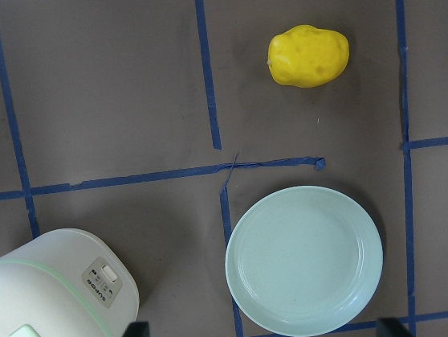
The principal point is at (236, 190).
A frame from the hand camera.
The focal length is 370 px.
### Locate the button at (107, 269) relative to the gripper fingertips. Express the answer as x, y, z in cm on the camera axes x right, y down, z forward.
(-15.1, 2.6, 24.4)

